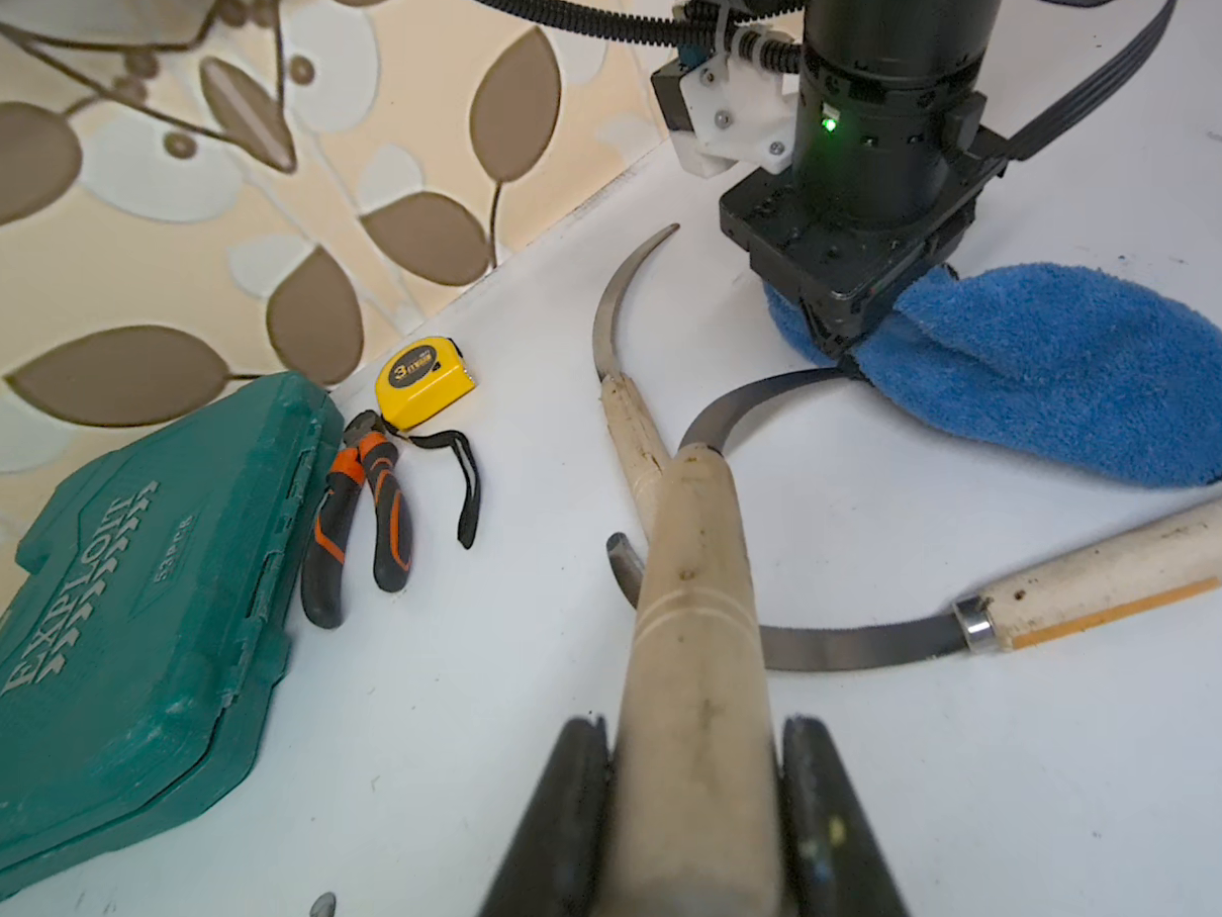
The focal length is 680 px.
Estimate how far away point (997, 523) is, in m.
0.256
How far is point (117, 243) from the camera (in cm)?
44.0
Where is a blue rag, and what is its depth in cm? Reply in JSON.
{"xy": [1044, 358], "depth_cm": 23.7}
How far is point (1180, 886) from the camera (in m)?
0.175
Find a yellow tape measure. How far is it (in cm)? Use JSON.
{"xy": [425, 379], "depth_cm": 42.9}
